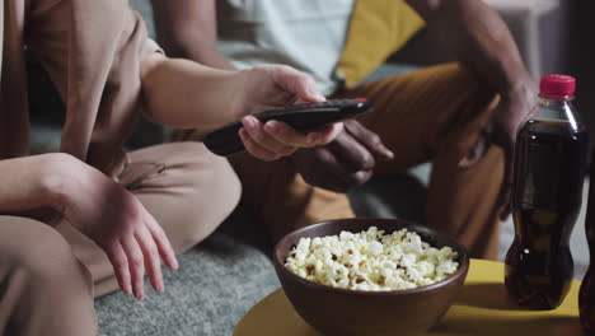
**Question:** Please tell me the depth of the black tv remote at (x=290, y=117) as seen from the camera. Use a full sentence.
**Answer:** Seen from the camera, the black tv remote at (x=290, y=117) lies at a depth of 99.0 cm.

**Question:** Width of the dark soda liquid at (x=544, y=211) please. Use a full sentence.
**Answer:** In reality, the dark soda liquid at (x=544, y=211) is 6.1 cm wide.

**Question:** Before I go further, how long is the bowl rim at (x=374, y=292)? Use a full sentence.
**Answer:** Lengthwise, the bowl rim at (x=374, y=292) comes in at around 16.7 cm.

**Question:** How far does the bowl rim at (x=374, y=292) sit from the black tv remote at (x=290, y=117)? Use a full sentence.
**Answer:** A straight line from the black tv remote at (x=290, y=117) to the bowl rim at (x=374, y=292) would be 21.1 cm long.

